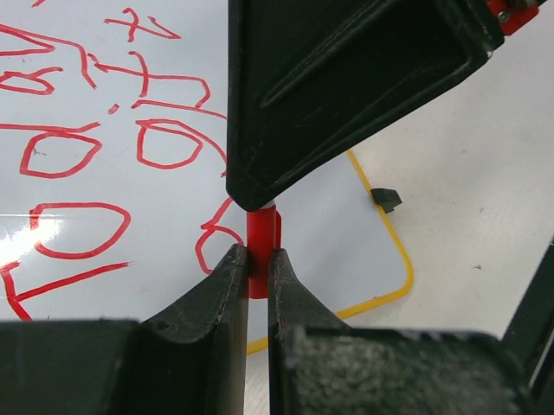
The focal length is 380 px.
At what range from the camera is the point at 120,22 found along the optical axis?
28.5 cm

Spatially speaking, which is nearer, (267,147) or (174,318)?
(174,318)

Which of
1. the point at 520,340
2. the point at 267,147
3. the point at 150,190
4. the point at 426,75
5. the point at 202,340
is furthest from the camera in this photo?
the point at 520,340

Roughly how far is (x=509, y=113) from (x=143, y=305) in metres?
0.356

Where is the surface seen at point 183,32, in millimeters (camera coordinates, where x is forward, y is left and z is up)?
(310, 78, 145)

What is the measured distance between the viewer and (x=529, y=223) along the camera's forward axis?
0.311m

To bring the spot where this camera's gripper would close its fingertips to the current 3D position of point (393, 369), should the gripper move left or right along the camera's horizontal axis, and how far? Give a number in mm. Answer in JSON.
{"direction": "right", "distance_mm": 17}

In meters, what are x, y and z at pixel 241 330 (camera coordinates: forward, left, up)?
(0.097, 0.009, -0.032)

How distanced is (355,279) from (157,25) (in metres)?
0.252

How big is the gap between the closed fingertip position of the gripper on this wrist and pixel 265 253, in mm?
7

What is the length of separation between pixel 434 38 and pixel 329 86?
0.089ft

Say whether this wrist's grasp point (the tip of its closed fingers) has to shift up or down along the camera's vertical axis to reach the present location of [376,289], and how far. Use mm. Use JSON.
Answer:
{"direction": "down", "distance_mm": 38}

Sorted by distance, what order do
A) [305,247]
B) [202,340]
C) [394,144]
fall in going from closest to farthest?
1. [202,340]
2. [305,247]
3. [394,144]

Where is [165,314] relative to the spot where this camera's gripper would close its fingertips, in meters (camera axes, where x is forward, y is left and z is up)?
(-0.068, 0.018, -0.005)

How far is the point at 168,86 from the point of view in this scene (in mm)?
272

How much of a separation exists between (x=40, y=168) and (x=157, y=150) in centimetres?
6.6

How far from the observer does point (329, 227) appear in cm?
26.8

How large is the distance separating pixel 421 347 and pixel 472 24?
7.7 cm

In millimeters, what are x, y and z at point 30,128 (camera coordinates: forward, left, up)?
(210, 140, 45)

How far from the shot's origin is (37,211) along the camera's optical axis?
0.618 feet

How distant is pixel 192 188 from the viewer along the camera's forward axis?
23.6 centimetres

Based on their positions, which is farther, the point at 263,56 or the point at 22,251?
the point at 22,251

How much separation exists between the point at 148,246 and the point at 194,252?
1.00 inches

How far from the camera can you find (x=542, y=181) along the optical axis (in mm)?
323

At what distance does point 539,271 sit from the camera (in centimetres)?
29.6

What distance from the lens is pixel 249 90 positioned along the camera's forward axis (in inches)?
4.17

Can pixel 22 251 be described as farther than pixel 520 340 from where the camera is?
No
